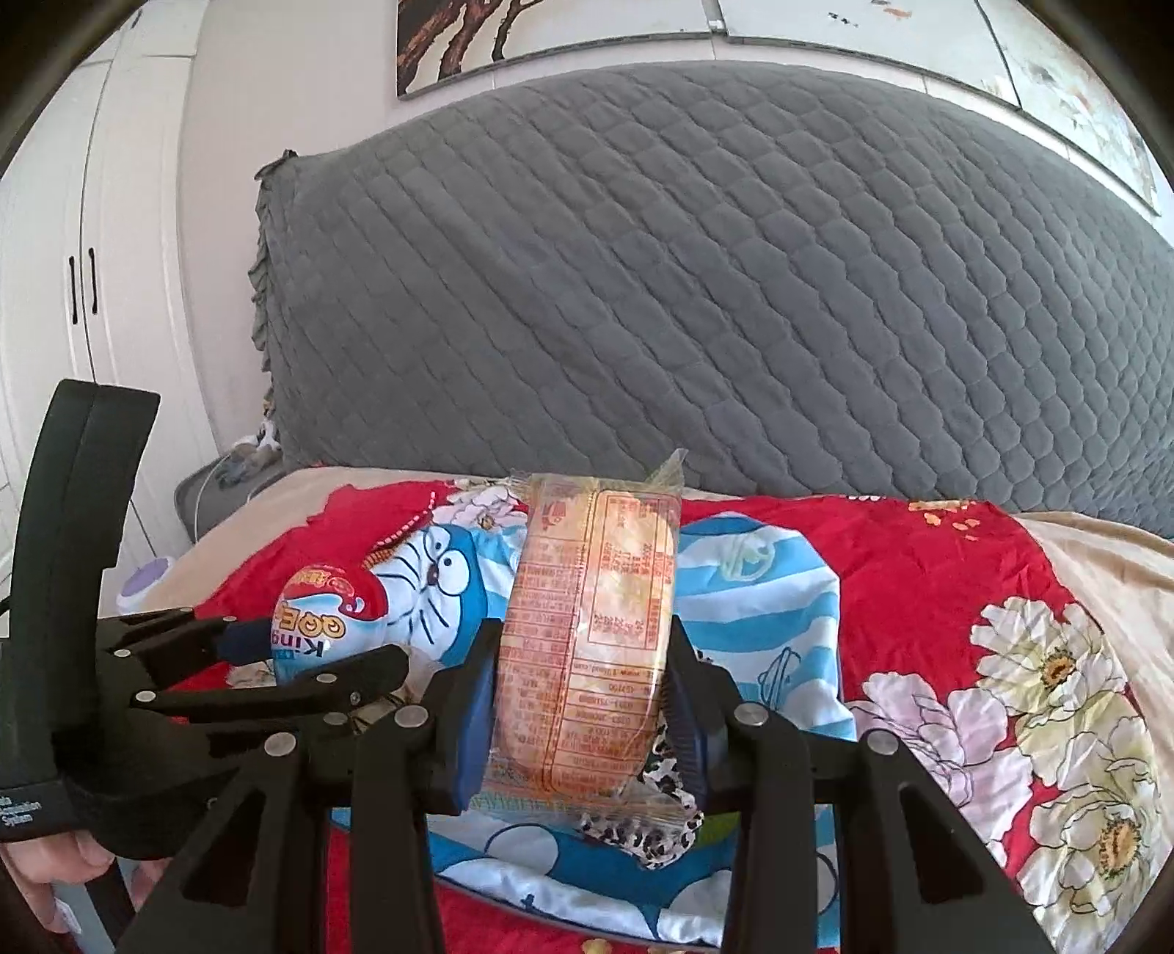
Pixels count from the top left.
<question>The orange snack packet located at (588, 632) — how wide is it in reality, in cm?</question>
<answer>3.7 centimeters.</answer>
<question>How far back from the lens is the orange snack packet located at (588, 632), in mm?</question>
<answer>96 millimeters.</answer>
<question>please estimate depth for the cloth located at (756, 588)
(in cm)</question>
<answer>25.2 centimeters.</answer>
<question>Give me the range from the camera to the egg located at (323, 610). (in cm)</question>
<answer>14.6 centimeters.</answer>
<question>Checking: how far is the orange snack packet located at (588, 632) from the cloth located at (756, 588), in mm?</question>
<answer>187 millimeters.</answer>
